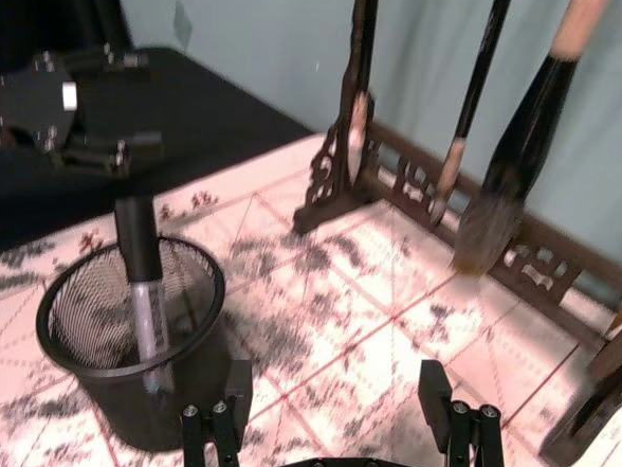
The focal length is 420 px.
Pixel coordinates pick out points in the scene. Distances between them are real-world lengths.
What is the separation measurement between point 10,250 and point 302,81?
36.3 cm

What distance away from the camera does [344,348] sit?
11.58 inches

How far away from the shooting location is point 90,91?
0.60 meters

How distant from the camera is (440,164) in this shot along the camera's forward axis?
28.0 centimetres

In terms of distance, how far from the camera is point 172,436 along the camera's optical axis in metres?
0.23

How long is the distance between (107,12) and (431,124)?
76.3 centimetres

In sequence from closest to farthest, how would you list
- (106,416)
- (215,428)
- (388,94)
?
1. (215,428)
2. (106,416)
3. (388,94)

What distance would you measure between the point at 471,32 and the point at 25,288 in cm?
41.4

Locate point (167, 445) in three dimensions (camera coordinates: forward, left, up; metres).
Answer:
(0.235, 0.082, -0.121)

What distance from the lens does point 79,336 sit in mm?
243

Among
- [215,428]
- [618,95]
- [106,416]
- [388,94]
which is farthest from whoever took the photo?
[388,94]

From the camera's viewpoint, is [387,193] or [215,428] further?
[387,193]

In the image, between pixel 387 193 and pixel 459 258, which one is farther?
pixel 387 193

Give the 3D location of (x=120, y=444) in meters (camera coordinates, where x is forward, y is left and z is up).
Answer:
(0.245, 0.114, -0.125)

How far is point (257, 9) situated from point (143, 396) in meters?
0.49

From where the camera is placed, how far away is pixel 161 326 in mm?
225

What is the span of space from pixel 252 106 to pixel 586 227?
426 mm

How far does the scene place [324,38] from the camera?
46.6 cm

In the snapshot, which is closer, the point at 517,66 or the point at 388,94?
the point at 517,66

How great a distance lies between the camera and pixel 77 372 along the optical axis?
17.7 centimetres

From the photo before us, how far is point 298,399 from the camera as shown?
266 mm

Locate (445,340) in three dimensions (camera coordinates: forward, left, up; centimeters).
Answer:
(30.0, -9.8, -7.8)

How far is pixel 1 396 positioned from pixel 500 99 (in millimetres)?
420
